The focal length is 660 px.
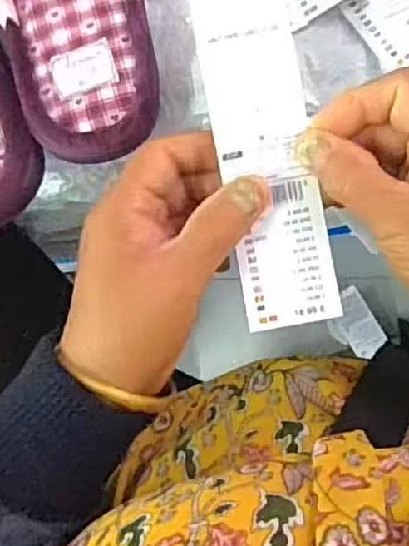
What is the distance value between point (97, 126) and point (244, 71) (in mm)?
92

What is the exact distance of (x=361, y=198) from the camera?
28.9 cm

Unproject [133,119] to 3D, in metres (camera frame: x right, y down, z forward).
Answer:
(-0.038, -0.083, 0.359)

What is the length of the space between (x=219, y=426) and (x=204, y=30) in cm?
19.6

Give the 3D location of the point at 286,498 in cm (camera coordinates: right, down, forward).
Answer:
(3.1, 8.3, 24.5)

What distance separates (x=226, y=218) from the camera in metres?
0.299

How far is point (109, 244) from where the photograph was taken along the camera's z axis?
30.0 cm

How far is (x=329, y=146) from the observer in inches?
11.59

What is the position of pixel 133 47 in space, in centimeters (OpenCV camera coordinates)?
(-3.8, -12.4, 36.6)

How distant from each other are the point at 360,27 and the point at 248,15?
0.258ft

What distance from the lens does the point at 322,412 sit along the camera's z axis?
0.331 metres

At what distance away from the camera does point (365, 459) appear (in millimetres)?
265

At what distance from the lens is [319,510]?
23.8 cm

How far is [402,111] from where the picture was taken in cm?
28.2

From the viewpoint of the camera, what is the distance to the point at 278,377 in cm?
34.7
